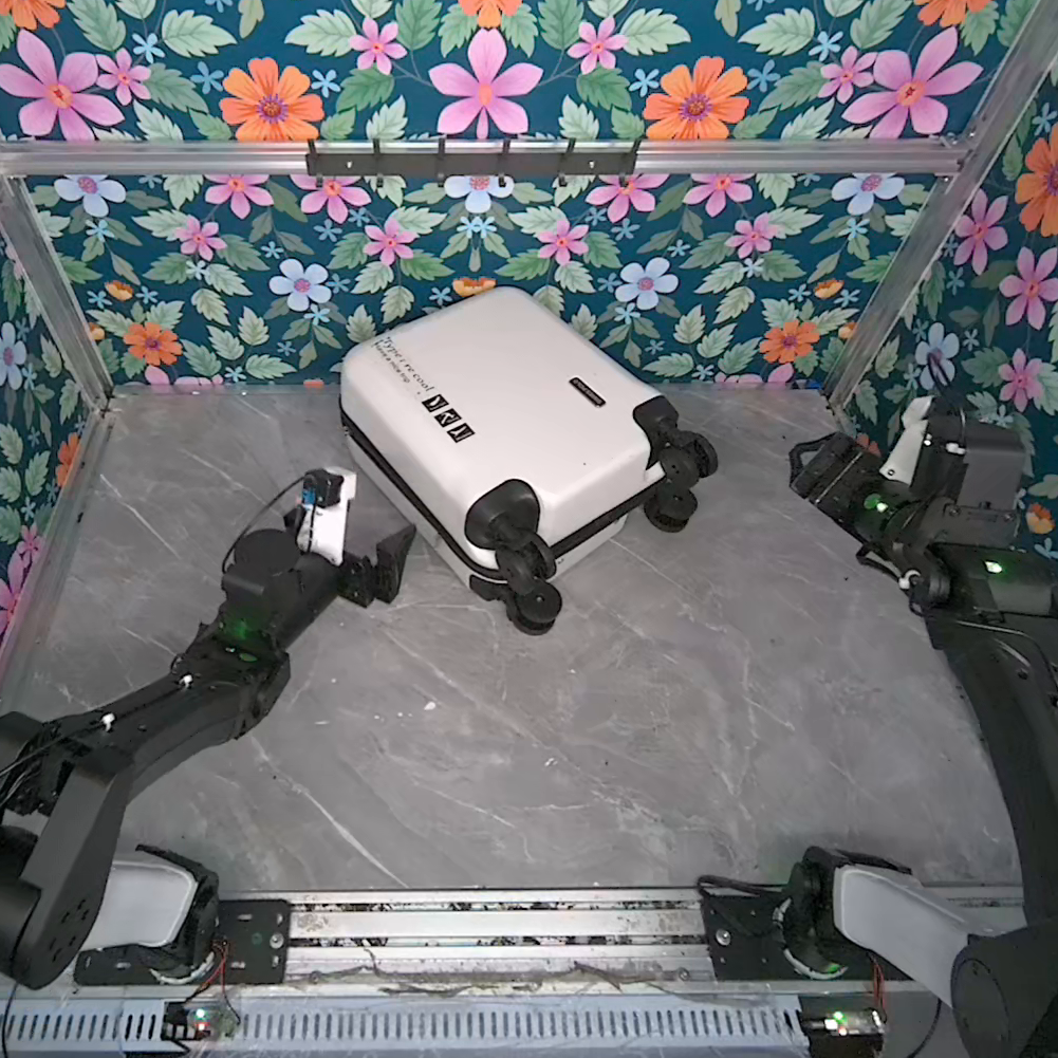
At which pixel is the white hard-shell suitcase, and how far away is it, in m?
(503, 424), 0.901 m
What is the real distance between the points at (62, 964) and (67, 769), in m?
0.10
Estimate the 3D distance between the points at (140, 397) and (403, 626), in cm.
59.1
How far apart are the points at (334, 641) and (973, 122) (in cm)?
98.7
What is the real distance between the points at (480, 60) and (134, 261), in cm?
53.6
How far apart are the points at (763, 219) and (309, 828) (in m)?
0.94
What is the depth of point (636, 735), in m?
0.89
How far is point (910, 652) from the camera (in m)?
0.95
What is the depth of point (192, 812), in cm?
83.1
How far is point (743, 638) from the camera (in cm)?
96.0
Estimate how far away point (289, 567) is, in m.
0.67
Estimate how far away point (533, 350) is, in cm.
99.4
